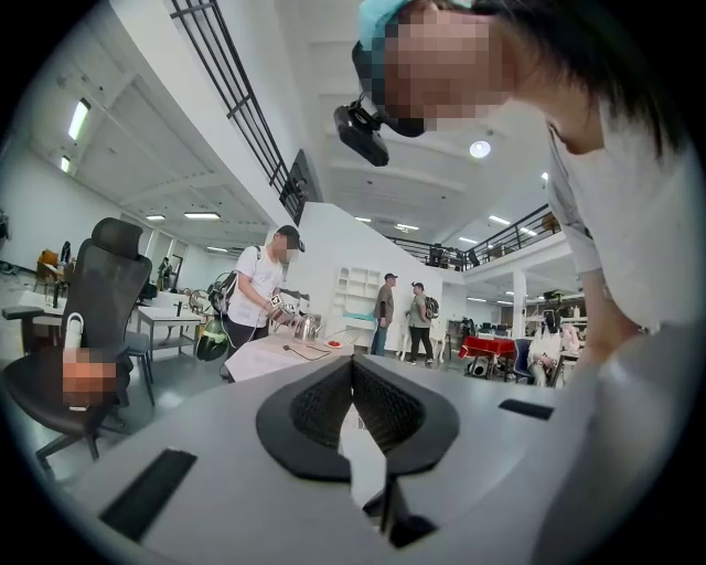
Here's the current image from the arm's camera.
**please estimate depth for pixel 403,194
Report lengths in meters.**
6.08 m, roughly.

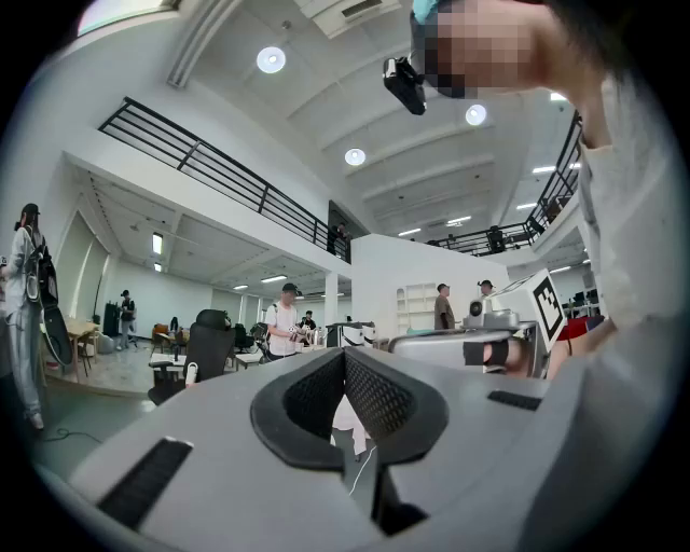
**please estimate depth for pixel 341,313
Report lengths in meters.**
6.21 m, roughly.

